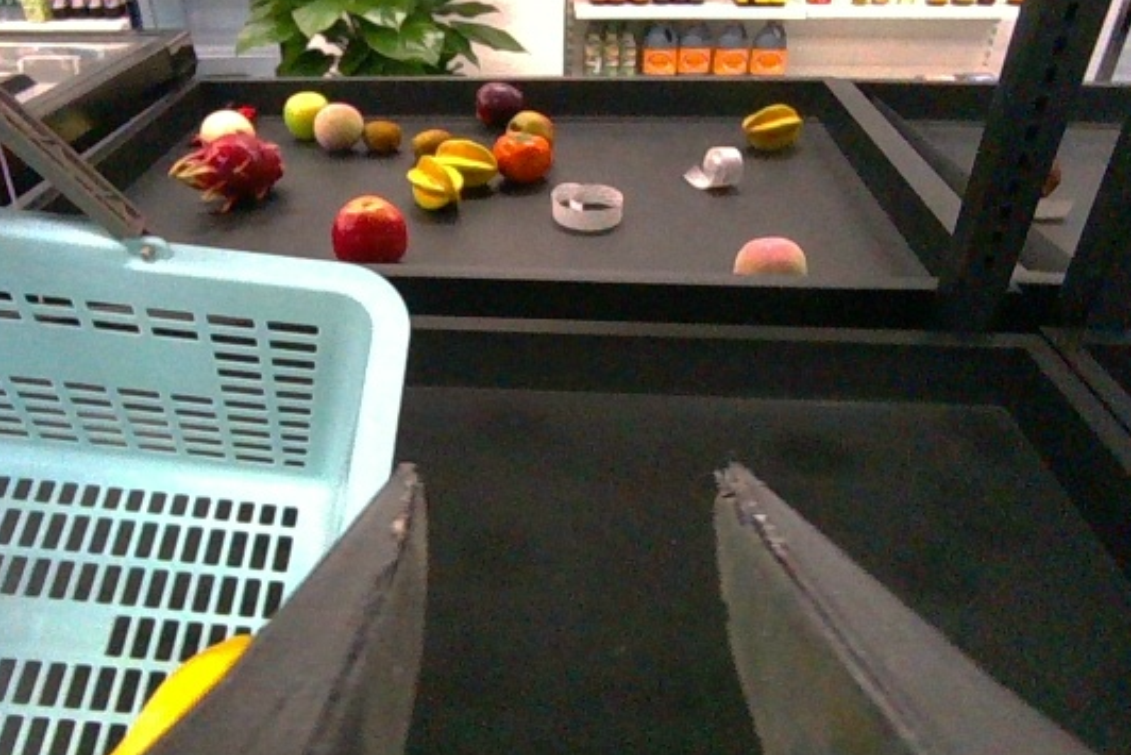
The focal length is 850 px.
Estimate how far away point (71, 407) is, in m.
0.472
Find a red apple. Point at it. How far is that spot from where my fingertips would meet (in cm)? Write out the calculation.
Where the fingertips would meet: pixel (549, 485), depth ≈ 10.0 cm
Red apple: pixel (366, 228), depth ≈ 101.9 cm
Ahead = object depth − fingertip depth = 101.9 − 10.0 = 91.9 cm
Right of the fingertips ≈ -14.8 cm
Down from the fingertips ≈ -10.2 cm
Distance = √(ahead² + right² + down²) = √(91.9² + (-14.8)² + (-10.2)²) = 93.6 cm
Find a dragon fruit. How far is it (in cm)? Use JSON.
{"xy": [226, 169], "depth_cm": 115.2}
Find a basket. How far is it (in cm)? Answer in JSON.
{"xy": [124, 328], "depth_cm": 42.2}
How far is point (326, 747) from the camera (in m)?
0.069
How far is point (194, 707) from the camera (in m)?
0.063
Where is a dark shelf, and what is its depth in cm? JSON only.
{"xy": [653, 232], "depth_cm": 112.2}
